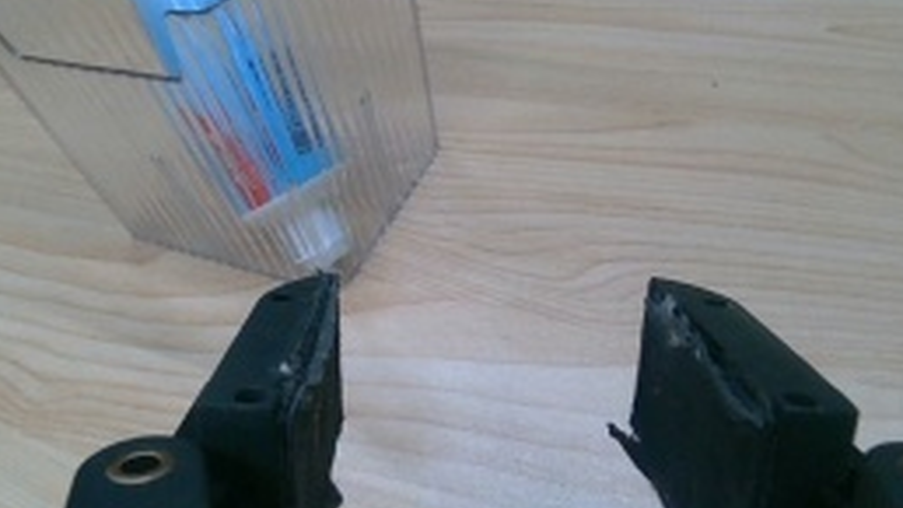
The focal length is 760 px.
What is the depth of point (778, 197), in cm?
23.9
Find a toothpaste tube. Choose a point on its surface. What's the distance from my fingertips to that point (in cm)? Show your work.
Where the fingertips would meet: at (489, 356), depth ≈ 11.2 cm
Toothpaste tube: at (246, 106), depth ≈ 19.0 cm
Forward = object depth - fingertip depth = 19.0 - 11.2 = 7.8 cm
Right of the fingertips ≈ -5.4 cm
Down from the fingertips ≈ -5.8 cm
Straight-line distance = √(forward² + right² + down²) = √(7.8² + (-5.4)² + (-5.8)²) = 11.1 cm
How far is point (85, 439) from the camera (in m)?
0.235
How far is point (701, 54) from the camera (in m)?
0.290
